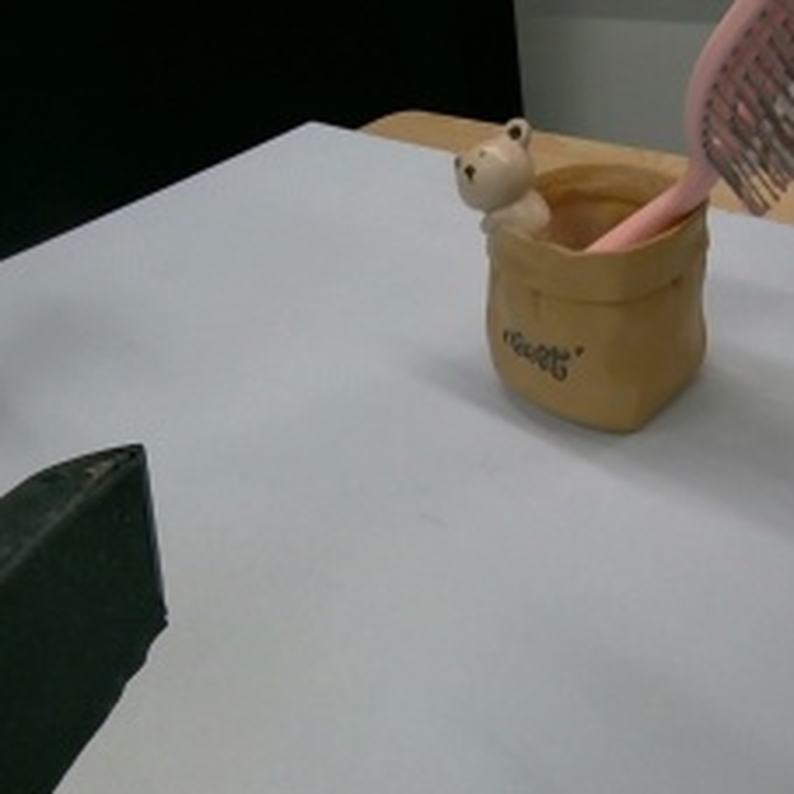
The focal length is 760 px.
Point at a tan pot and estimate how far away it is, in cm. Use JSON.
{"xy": [599, 337], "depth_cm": 25.6}
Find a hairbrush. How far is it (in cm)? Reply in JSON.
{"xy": [792, 54], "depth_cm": 18.8}
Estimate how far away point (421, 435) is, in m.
0.304
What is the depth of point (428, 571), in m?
0.249
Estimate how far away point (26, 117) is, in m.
1.059
